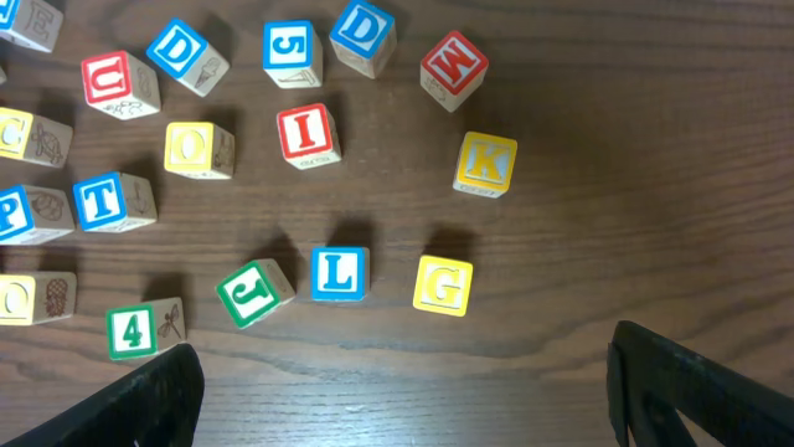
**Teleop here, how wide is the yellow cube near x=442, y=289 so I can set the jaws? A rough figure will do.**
1 inch.

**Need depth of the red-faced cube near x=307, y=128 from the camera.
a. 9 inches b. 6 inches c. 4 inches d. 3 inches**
a. 9 inches

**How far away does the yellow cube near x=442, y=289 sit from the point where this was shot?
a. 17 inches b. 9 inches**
b. 9 inches

